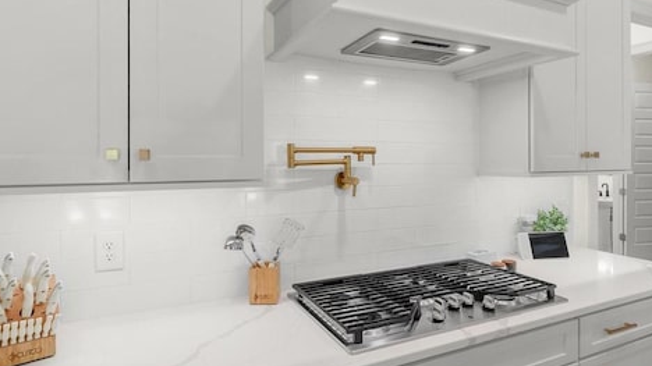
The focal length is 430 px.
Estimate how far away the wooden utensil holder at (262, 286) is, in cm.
162.1
